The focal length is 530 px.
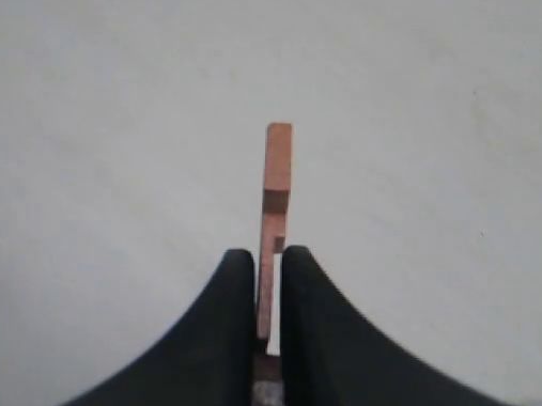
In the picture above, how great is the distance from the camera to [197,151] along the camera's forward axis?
0.270 m

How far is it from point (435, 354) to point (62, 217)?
0.184 meters

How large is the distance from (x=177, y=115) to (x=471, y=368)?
188 mm

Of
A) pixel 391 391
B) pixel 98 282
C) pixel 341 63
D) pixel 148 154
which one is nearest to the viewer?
pixel 391 391

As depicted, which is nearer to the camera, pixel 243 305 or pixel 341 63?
pixel 243 305

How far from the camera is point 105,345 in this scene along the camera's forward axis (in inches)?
9.01

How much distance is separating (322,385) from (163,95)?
0.236 metres

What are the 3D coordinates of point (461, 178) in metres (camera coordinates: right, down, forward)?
(0.103, -0.013, 0.292)

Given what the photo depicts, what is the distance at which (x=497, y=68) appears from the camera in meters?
0.328

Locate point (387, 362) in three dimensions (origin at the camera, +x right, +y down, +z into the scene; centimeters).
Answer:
(1.5, 2.1, 7.2)

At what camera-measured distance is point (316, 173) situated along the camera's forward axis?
0.910ft

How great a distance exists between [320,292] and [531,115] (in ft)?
0.901

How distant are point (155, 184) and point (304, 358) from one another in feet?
0.641

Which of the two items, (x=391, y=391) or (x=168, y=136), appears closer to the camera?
(x=391, y=391)

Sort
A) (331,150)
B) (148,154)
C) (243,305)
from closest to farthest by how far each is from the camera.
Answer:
(243,305) < (148,154) < (331,150)

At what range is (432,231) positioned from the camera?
277 mm

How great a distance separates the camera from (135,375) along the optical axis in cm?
6.9

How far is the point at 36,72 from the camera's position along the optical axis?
270 mm

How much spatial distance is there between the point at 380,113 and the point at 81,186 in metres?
0.166

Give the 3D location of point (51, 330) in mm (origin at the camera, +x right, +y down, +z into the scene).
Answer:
(-94, 54, 227)

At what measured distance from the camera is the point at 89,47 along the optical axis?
282 mm

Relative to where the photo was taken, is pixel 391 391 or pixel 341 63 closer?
pixel 391 391

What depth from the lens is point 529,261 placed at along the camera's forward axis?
281 mm
